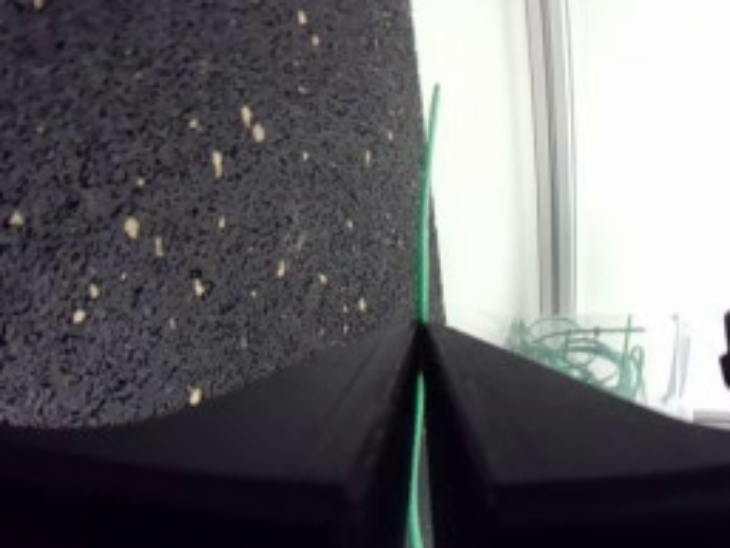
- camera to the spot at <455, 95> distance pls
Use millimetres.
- Approximately 421mm.
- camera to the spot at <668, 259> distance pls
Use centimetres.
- The spot at <668, 259> sits about 71.5cm away.
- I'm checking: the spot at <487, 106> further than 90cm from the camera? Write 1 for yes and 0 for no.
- 0
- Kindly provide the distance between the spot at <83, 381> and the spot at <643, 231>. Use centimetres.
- Looks like 69.1cm.
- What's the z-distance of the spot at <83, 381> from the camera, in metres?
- Its depth is about 0.148m.
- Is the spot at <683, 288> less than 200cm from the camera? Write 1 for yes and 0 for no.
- 1
